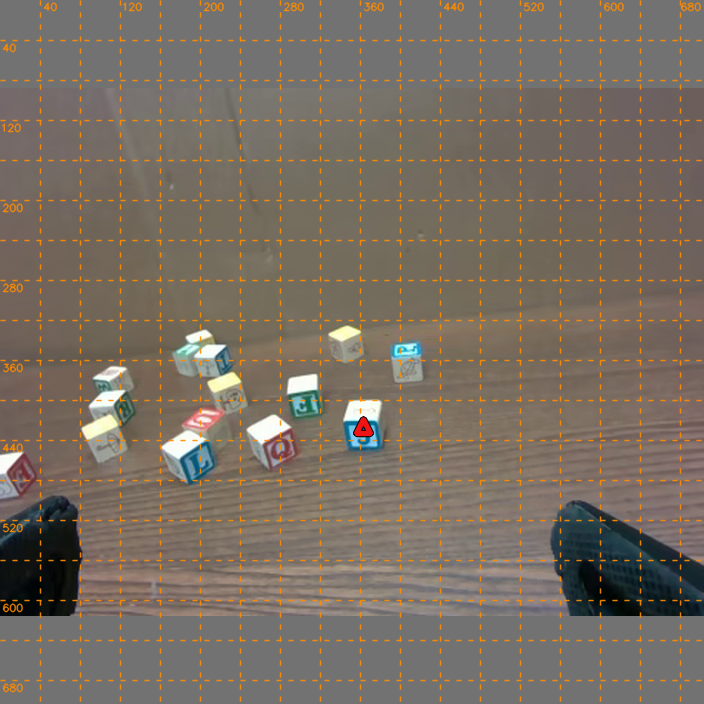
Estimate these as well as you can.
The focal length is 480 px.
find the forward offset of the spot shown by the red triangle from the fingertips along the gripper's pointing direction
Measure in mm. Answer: 261
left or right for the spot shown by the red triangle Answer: right
